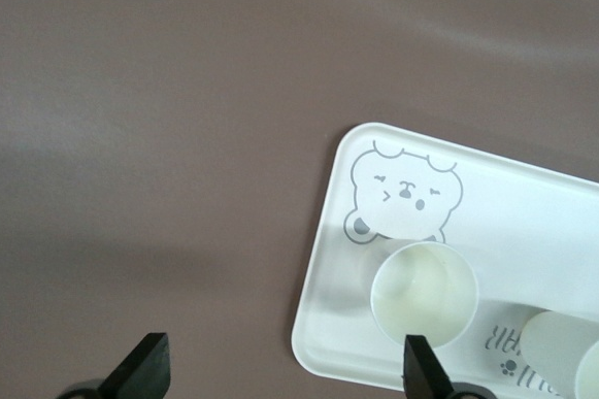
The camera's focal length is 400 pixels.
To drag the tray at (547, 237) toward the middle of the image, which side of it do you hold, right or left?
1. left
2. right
1. left

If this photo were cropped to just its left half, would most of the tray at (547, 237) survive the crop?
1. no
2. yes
1. no

